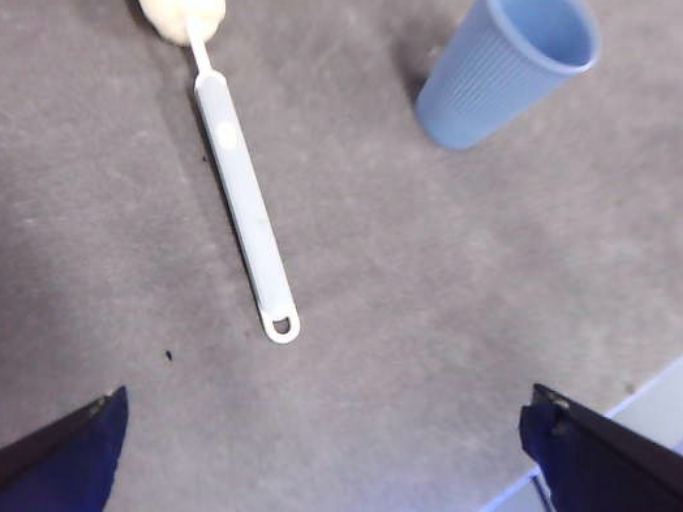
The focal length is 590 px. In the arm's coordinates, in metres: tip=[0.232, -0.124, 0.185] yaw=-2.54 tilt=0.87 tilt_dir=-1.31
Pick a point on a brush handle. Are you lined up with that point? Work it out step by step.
Brush handle: at (243, 192)
Going straight down, the gripper lands at: (193, 496)
Error right in the picture ≈ 0.009 m
Error up in the picture ≈ 0.162 m
Picture right, in the arm's axes = (cos(yaw), sin(yaw)) = (cos(-2.54), sin(-2.54)) = (-0.824, -0.566)
Picture up, in the arm's axes = (-sin(yaw), cos(yaw)) = (0.566, -0.824)
Move = error right × picture right + error up × picture up = 0.009 × (-0.824, -0.566) + 0.162 × (0.566, -0.824) = (0.084, -0.139) m
Goal = tip + move = (0.232, -0.124) + (0.084, -0.139) = (0.316, -0.263) m
Distance to move = √(0.084² + (-0.139)²) = 0.162 m
Lined up (within 0.02 m)? 0.162 ≥ 0.02, so no
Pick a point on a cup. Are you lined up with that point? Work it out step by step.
Cup: at (529, 20)
Going straight down, the gripper lands at: (193, 496)
Error right in the picture ≈ 0.182 m
Error up in the picture ≈ 0.301 m
Picture right, in the arm's axes = (cos(yaw), sin(yaw)) = (cos(-2.54), sin(-2.54)) = (-0.824, -0.566)
Picture up, in the arm's axes = (-sin(yaw), cos(yaw)) = (0.566, -0.824)
Move = error right × picture right + error up × picture up = 0.182 × (-0.824, -0.566) + 0.301 × (0.566, -0.824) = (0.020, -0.351) m
Goal = tip + move = (0.232, -0.124) + (0.020, -0.351) = (0.252, -0.475) m
Distance to move = √(0.020² + (-0.351)²) = 0.352 m
Lined up (within 0.02 m)? 0.352 ≥ 0.02, so no
